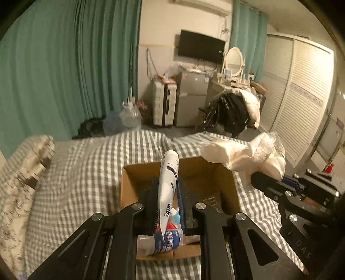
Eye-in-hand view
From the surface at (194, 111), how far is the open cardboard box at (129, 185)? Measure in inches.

Around 66.8 in.

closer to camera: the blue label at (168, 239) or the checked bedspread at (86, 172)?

The blue label.

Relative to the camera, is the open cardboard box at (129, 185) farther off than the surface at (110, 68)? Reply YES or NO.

NO.

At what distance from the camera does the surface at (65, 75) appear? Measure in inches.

Around 42.1 in.

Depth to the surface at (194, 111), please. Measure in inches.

Around 70.6 in.

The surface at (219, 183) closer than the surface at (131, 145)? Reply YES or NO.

YES.

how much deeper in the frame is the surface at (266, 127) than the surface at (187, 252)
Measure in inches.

Around 69.5 in.

